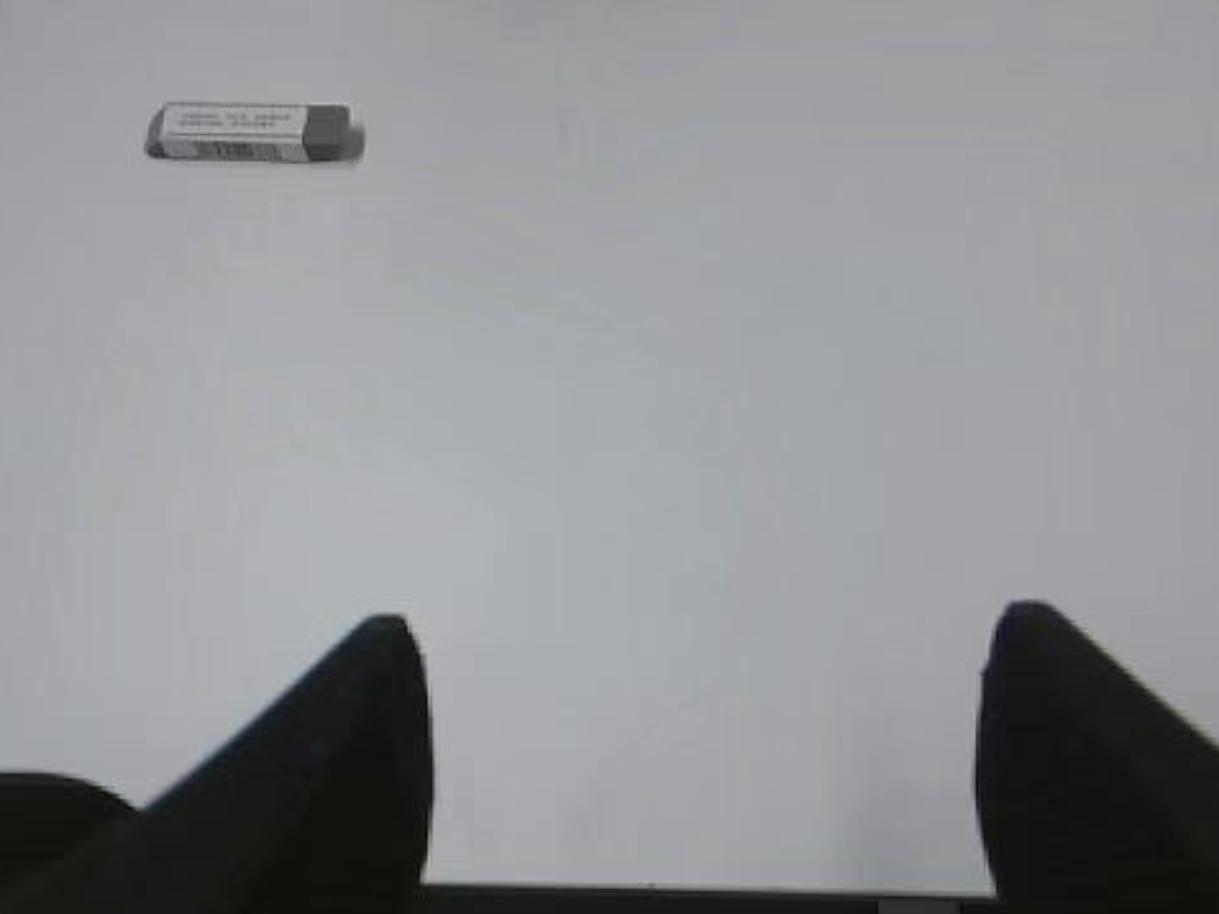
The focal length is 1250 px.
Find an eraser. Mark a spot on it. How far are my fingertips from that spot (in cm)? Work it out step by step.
Where the fingertips would meet: pixel (712, 707), depth ≈ 12.1 cm
Eraser: pixel (188, 131), depth ≈ 38.9 cm
Ahead = object depth − fingertip depth = 38.9 − 12.1 = 26.8 cm
Right of the fingertips ≈ -16.4 cm
Down from the fingertips ≈ -12.1 cm
Distance = √(ahead² + right² + down²) = √(26.8² + (-16.4)² + (-12.1)²) = 33.7 cm
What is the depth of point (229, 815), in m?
0.083
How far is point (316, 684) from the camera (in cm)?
10.1
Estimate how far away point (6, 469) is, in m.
0.349
